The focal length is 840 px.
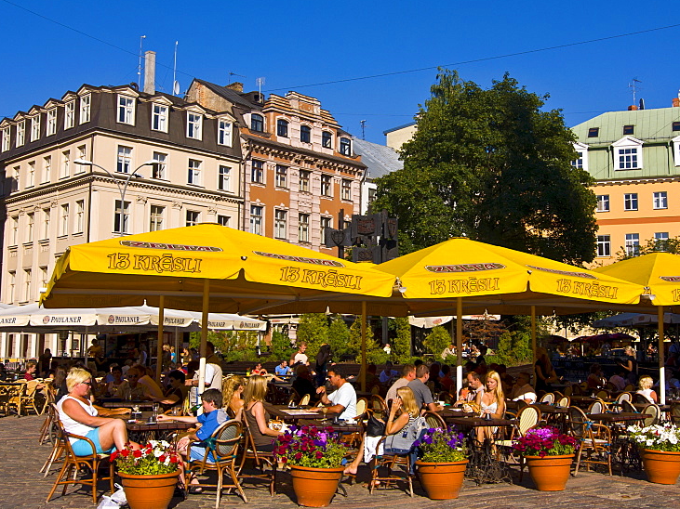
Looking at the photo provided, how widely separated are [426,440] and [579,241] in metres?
32.1

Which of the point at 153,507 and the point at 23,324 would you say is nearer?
the point at 153,507

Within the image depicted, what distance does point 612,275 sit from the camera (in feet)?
46.2

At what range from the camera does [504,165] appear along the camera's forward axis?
1554 inches

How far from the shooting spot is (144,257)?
9878 mm

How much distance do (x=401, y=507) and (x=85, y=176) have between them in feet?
135

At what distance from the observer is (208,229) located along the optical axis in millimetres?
11429

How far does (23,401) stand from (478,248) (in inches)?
515

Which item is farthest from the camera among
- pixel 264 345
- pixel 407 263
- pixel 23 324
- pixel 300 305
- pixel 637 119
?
pixel 637 119

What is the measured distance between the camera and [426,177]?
39699 millimetres

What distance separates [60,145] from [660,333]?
41.9 metres

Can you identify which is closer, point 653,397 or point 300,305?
point 653,397

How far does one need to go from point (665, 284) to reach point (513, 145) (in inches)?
1076

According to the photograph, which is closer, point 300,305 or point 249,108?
point 300,305

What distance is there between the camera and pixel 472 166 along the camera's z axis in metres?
40.3

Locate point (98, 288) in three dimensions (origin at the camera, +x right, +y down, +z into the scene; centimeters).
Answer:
(-372, 52, 1310)

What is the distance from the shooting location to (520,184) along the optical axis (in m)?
38.1

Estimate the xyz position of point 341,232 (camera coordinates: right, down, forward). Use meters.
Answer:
(0.04, -0.46, 17.67)

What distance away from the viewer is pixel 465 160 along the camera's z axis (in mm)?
40468

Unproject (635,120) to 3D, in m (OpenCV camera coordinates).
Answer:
(21.78, -9.90, 60.54)

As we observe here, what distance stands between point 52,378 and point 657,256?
13907mm

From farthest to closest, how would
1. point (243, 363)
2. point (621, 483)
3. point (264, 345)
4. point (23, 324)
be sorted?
point (264, 345), point (243, 363), point (23, 324), point (621, 483)

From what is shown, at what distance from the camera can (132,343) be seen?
46.4m
